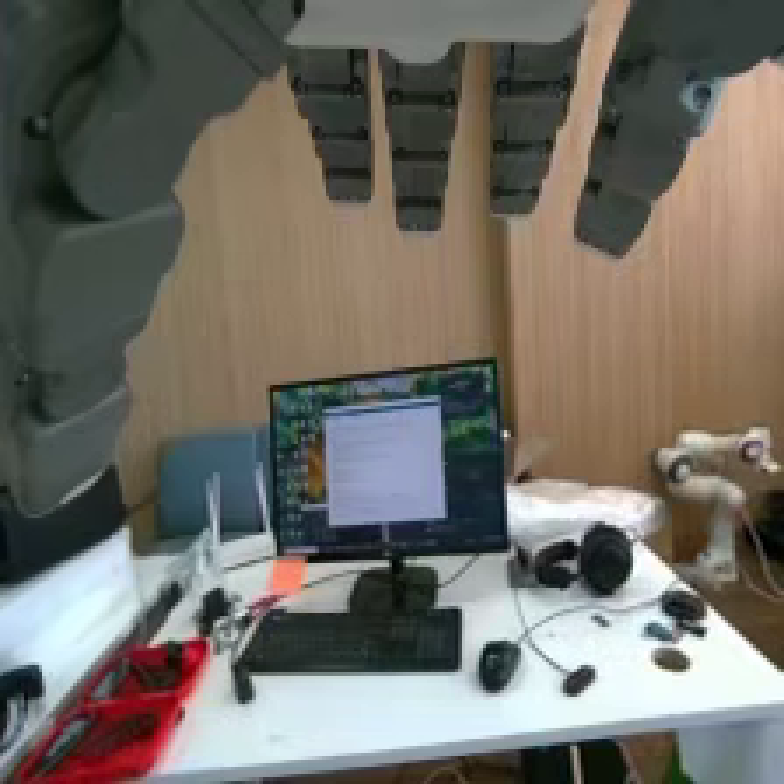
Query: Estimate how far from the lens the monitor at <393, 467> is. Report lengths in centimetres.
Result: 109.6 centimetres
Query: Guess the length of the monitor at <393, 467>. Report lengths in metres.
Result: 0.529 metres
